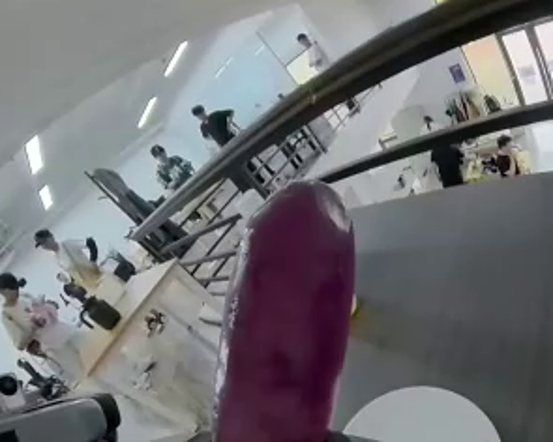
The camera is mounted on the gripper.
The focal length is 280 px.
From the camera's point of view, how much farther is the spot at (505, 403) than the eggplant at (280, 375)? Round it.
Looks like 0.1 m.

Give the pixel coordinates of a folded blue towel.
I can't answer that: there isn't a folded blue towel in the photo.

